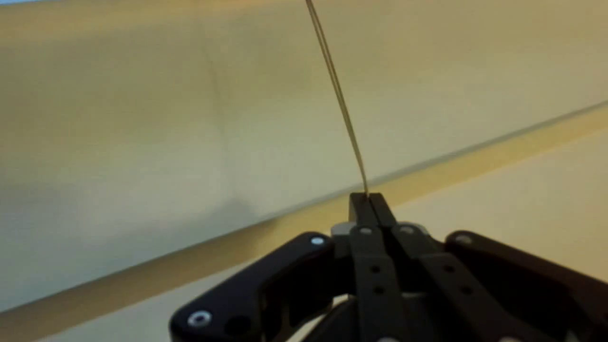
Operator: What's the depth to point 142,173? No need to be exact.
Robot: about 0.25 meters
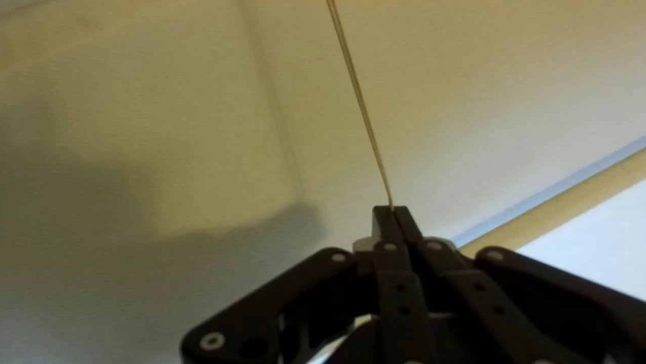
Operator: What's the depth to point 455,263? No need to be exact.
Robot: about 0.12 meters
